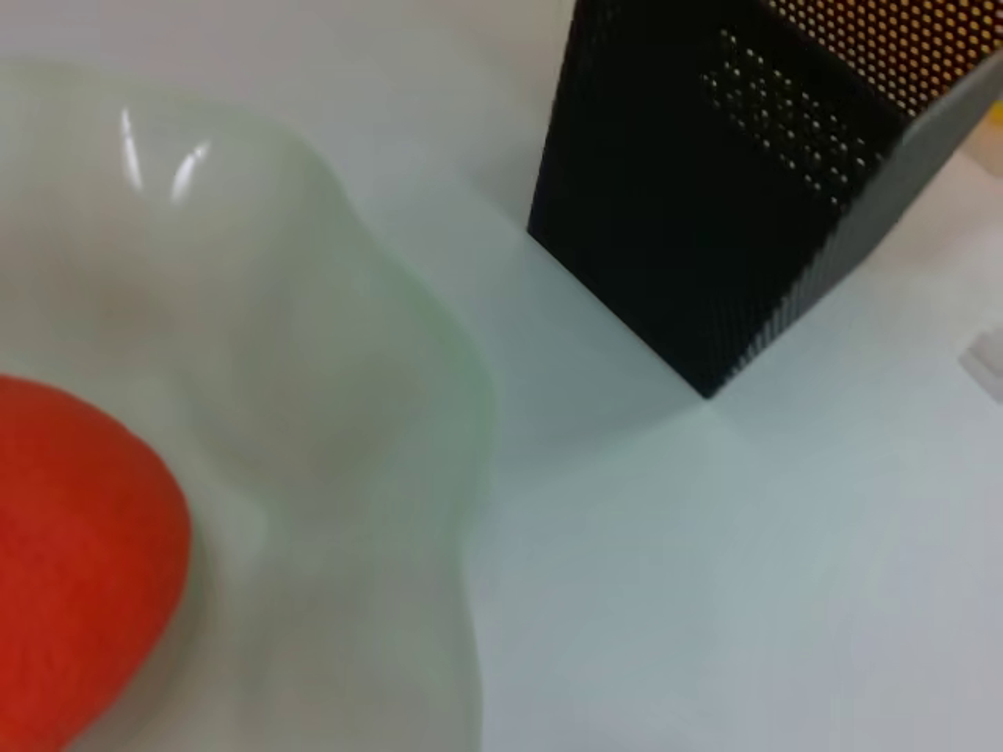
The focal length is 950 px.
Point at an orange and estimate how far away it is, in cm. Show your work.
Position in the image: (72, 596)
Edges: (95, 409), (95, 719)
Size in pixels = 719 − 409 = 310 px
True size ≈ 5.8 cm
Depth = focal length × true size ÷ size in pixels = 950 × 5.8 ÷ 310 = 17.8 cm
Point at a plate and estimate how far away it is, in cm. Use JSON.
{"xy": [398, 472], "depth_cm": 23.0}
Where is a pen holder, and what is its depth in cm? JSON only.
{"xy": [738, 187], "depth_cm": 19.4}
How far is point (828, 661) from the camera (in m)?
0.226
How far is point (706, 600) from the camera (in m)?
0.229
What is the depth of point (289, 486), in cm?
22.9
